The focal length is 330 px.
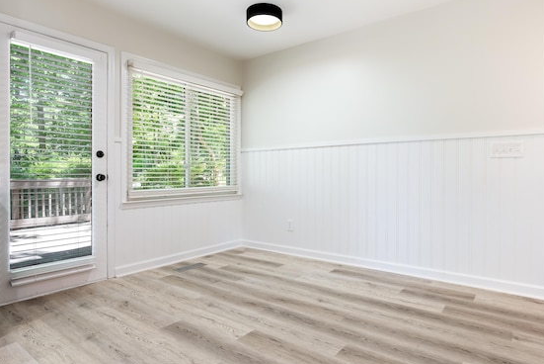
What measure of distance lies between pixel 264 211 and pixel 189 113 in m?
1.55

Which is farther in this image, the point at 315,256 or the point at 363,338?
the point at 315,256

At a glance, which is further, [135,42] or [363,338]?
[135,42]

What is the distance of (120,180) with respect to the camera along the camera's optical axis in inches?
128

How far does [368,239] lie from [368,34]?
2.16 m

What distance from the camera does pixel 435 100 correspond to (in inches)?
119

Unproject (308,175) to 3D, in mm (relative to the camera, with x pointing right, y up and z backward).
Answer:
(440, 77, -3913)

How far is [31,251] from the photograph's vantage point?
2.64m

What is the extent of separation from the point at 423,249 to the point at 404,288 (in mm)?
498

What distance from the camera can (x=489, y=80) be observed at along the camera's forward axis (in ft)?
9.01

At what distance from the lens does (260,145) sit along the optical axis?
439 centimetres

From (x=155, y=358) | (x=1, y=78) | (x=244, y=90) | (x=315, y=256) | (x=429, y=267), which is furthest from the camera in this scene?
(x=244, y=90)

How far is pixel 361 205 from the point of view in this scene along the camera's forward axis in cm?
348

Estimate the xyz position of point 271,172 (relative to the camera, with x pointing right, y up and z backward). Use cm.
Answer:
(-1, 12, -428)

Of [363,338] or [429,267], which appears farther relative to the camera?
[429,267]

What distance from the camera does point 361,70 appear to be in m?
3.47

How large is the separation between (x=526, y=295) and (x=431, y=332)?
121cm

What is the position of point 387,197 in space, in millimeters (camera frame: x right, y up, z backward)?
(1176, -155, -3297)

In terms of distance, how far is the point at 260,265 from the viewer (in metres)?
3.56

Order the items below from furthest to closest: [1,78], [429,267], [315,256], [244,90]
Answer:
[244,90] > [315,256] > [429,267] > [1,78]

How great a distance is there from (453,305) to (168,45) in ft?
12.2

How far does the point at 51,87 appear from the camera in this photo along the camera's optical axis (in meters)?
2.74

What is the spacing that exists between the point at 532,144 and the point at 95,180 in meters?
3.73
